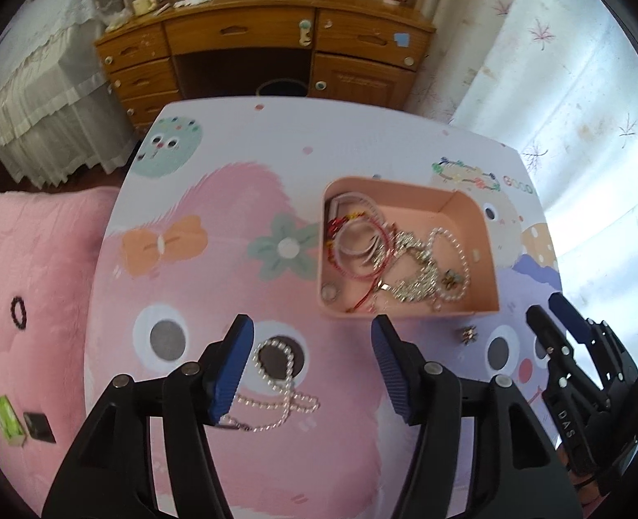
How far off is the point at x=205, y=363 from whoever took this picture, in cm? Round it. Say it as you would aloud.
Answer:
eight centimetres
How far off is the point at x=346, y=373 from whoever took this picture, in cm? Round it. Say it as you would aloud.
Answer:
twenty-one centimetres
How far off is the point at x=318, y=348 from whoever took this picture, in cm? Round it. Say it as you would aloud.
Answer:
twenty-two centimetres
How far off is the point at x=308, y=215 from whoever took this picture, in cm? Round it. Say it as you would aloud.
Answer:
twenty-six centimetres
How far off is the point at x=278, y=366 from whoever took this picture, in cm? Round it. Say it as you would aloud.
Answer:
twenty-one centimetres
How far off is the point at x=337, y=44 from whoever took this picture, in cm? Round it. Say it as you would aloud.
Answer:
fifty-four centimetres
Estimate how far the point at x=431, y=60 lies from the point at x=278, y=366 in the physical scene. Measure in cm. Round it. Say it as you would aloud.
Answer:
eighty-five centimetres
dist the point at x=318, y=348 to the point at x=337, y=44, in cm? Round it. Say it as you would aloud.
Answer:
seventy-eight centimetres
